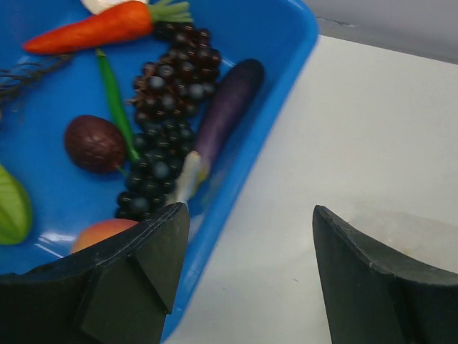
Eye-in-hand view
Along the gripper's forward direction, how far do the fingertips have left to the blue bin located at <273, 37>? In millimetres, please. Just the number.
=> 298
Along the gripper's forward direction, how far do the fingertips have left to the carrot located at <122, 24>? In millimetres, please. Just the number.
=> 276
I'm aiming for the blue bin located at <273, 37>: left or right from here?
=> right
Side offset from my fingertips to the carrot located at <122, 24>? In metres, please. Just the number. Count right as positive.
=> -0.156
